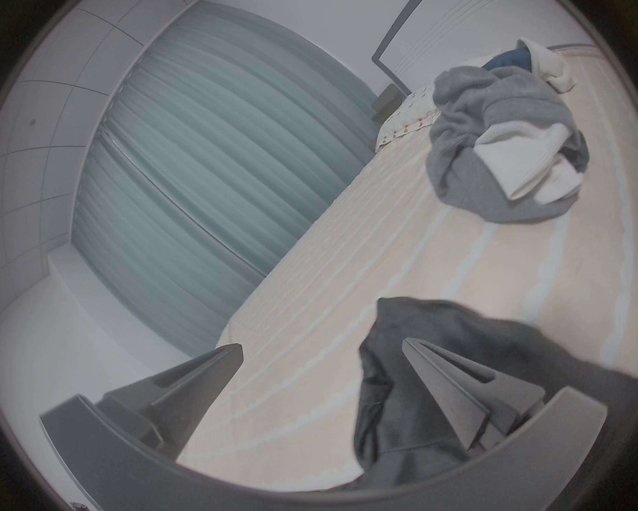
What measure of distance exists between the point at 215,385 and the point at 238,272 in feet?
4.951

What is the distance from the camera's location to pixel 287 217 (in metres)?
1.316

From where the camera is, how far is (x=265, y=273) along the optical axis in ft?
4.751

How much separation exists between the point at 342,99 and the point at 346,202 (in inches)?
41.08

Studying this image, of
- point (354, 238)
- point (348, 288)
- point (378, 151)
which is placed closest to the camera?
point (348, 288)

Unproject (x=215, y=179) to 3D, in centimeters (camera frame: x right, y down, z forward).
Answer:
(-78.8, -57.6, 115.6)

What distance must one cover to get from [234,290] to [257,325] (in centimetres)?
109.1

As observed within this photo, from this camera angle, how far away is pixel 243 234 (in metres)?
1.324

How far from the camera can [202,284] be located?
56.58 inches

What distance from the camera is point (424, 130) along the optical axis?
501 millimetres

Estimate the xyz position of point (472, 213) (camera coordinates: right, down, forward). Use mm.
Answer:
(188, -52, 170)

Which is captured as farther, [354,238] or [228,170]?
[228,170]

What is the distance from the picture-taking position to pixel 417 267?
0.200 metres

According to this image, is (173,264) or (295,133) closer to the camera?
(295,133)

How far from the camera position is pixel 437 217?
223 mm

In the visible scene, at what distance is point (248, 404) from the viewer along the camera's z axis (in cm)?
26.6

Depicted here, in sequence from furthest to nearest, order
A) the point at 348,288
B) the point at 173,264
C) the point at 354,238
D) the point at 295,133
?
the point at 173,264, the point at 295,133, the point at 354,238, the point at 348,288

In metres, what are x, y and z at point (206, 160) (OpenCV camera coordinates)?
(-0.858, -0.723, 1.096)

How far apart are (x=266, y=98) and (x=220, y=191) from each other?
0.782 meters

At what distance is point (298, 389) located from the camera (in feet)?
0.690

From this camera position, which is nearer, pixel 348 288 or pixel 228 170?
pixel 348 288

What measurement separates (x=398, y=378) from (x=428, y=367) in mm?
71

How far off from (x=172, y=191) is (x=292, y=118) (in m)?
1.111
